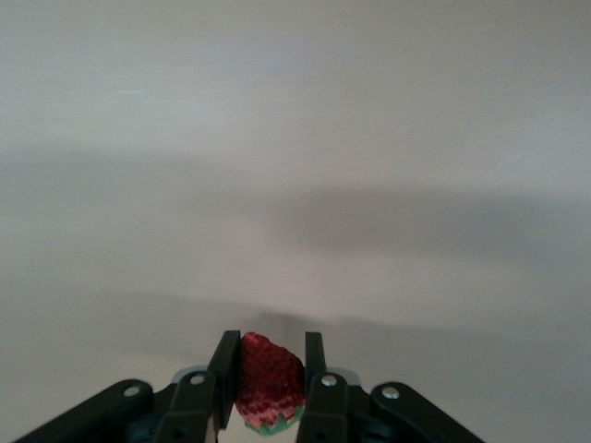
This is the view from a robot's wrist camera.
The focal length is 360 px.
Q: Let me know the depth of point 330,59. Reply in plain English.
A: About 16.3 cm from the camera.
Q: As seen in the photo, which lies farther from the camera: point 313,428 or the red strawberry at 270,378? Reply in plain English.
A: It's the red strawberry at 270,378.
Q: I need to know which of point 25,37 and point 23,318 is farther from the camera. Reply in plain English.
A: Point 23,318 is the more distant one.
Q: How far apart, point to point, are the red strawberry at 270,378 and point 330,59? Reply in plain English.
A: Straight line: 14.0 cm.
